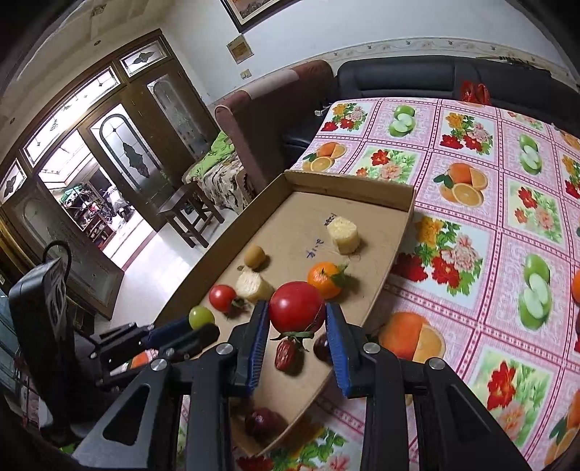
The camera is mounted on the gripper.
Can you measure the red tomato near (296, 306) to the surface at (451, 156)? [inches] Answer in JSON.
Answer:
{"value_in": 12.9}
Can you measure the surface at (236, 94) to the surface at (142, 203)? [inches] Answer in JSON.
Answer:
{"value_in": 86.7}
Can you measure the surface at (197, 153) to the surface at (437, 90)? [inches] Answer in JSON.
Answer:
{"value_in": 118.7}
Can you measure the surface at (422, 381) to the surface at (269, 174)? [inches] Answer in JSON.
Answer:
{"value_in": 56.1}
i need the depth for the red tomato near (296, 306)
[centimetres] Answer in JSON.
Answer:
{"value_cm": 11.2}
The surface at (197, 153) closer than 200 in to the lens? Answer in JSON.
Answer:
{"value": true}
